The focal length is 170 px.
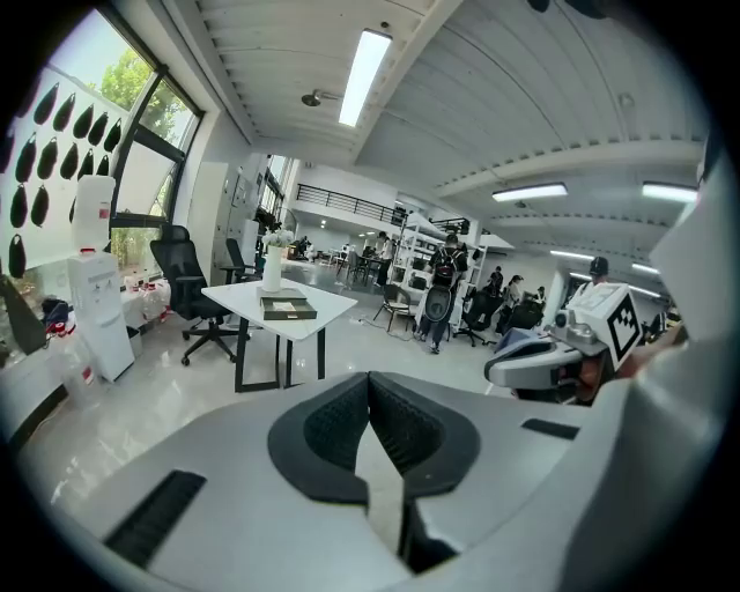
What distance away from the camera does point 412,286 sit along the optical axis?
348.9 cm

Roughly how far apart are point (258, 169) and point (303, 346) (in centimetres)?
387.7

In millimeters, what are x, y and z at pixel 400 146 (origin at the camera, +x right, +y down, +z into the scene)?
(523, -2270, 2239)

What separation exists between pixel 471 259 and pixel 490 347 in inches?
74.69

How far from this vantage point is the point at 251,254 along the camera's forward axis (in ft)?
9.39

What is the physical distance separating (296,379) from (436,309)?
189.6cm

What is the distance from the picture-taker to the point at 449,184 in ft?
9.95

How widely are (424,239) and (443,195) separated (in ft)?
3.74

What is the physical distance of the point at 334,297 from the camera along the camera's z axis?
1.22 meters

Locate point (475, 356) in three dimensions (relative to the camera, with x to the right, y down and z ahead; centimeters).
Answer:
(171.0, 103.2, 239.7)

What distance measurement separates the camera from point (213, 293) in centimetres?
74.0

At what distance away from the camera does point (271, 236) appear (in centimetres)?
77.4

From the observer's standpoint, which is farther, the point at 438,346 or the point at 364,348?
the point at 438,346

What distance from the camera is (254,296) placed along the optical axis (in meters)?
0.87

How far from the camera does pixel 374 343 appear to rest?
7.343 feet

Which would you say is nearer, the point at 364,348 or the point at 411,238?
the point at 364,348

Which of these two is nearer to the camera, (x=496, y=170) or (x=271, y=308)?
(x=271, y=308)

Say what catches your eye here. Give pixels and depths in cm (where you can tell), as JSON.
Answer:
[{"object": "dark flat container", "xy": [287, 306]}, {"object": "white table", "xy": [303, 326], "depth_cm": 69.0}]
